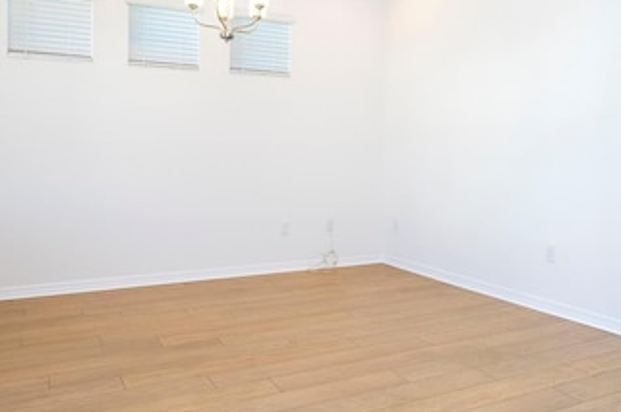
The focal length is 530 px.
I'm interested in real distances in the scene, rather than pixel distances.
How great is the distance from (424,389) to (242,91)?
3.28 metres

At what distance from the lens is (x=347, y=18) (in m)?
5.34

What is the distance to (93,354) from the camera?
3157mm

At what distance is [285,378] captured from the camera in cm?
276

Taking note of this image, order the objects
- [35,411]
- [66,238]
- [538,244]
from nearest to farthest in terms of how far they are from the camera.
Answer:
[35,411]
[538,244]
[66,238]

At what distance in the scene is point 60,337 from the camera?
11.4 ft

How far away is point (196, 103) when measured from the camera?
4.78 meters

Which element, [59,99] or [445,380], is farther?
[59,99]

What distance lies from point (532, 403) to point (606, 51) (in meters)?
2.22

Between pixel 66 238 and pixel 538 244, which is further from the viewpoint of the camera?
pixel 66 238

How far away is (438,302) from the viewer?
4066 millimetres

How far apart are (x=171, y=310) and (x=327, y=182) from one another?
6.79 feet

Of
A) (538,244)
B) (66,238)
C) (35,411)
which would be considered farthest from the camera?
(66,238)

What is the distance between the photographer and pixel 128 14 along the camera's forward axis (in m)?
4.52

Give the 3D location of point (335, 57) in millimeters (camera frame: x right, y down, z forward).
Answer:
(273, -1544, 5314)

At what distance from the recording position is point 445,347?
3.11 meters

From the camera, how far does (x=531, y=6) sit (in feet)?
12.1

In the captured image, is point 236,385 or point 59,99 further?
point 59,99

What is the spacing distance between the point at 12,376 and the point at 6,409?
1.35 ft

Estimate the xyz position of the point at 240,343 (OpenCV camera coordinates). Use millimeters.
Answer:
(-395, 798, 3281)

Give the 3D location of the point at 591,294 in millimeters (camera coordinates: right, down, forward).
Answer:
(1866, 581, 3428)

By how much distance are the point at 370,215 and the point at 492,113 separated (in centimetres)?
190

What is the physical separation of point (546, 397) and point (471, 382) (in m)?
0.35
